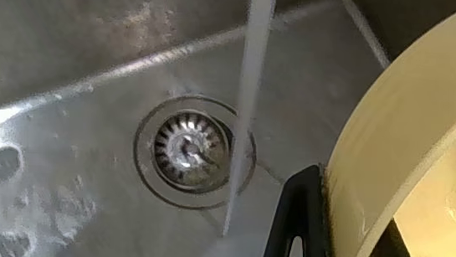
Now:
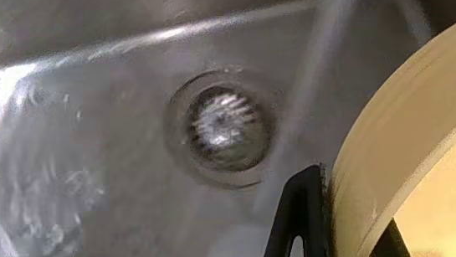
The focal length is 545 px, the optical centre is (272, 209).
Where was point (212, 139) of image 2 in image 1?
[180, 164]
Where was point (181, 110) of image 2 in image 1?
[147, 138]
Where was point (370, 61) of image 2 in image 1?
[326, 74]
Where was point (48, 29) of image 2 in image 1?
[13, 76]
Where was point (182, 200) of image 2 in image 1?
[157, 225]
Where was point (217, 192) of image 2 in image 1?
[190, 214]
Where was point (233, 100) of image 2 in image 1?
[197, 126]
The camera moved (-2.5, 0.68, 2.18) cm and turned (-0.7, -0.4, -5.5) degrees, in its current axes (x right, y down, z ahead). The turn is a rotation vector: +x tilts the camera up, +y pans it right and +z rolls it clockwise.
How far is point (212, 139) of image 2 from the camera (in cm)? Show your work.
Same point in image 1: (180, 164)
Lens distortion: small
Without the rotation = (180, 164) rotated by (0.7, 0.4, 5.5) degrees = (189, 149)
Shift in x = 189 - 212 = -23 px
Pixels from centre = 189 - 272 = -83 px
Depth = (focal length * move right - pixels from centre * move ahead) / shift = (545 * (-2.5) - (-83) * 2.18) / (-23) = (-1362.5 - (-180.94)) / (-23) = -1181.56 / (-23) = 51.4 cm
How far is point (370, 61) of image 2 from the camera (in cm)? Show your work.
Same point in image 1: (326, 74)
Lens distortion: small
Without the rotation = (326, 74) rotated by (0.7, 0.4, 5.5) degrees = (343, 73)
Shift in x = 343 - 370 = -27 px
Pixels from centre = 343 - 272 = 71 px
Depth = (focal length * move right - pixels from centre * move ahead) / shift = (545 * (-2.5) - 71 * 2.18) / (-27) = (-1362.5 - 154.78) / (-27) = -1517.28 / (-27) = 56.2 cm
